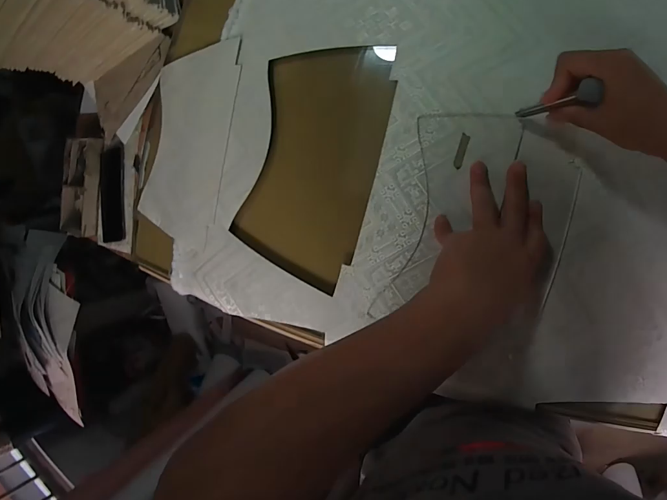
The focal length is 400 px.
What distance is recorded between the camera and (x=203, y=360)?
176.7 centimetres

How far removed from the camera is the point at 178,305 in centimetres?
179.0

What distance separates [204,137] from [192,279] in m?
0.190

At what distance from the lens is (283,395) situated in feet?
0.792

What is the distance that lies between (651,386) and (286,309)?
432 mm

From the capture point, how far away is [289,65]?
441 mm

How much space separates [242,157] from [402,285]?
25.0cm

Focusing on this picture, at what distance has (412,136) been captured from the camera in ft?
1.274

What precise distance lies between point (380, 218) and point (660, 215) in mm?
292

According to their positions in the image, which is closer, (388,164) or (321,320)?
(388,164)

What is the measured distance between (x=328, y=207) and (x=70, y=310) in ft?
3.418

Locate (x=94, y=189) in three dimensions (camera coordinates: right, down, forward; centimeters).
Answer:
(-46.0, -10.7, 64.3)

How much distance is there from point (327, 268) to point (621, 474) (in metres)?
1.473

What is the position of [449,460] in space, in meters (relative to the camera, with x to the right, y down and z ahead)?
(0.098, 0.198, 0.320)

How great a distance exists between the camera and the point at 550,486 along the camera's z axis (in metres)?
0.246

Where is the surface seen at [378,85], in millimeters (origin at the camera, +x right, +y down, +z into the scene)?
(41, -176, 397)

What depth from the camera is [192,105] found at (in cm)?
50.7

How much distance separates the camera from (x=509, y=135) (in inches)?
13.65

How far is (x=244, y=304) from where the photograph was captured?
50.0 cm
